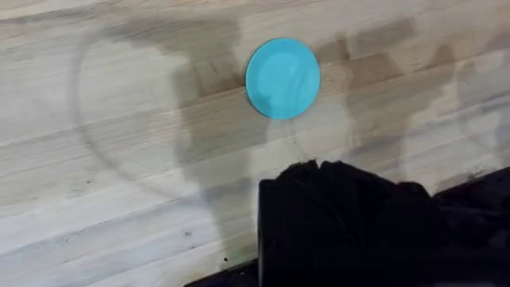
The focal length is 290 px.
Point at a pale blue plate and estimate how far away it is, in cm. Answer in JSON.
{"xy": [282, 70], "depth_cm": 42.4}
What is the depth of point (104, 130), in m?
0.388
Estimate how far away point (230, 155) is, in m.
0.442
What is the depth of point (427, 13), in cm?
46.6
